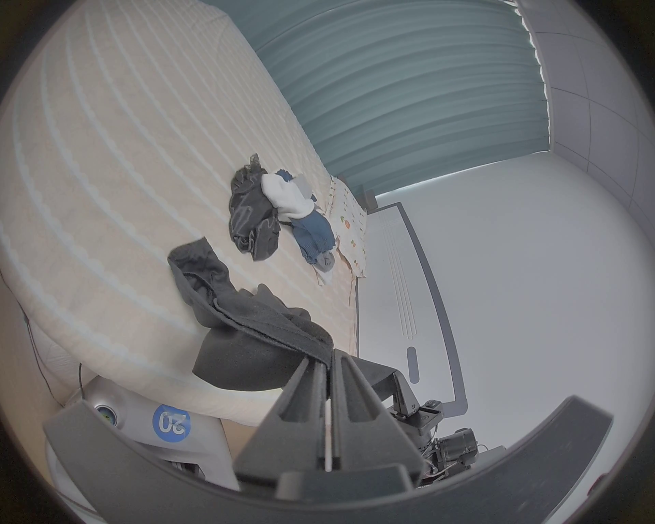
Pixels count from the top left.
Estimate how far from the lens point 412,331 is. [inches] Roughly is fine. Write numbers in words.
Twenty-eight inches.

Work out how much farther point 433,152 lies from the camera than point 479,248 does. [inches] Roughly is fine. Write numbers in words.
Twenty inches.

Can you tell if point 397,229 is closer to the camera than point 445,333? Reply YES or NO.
NO.

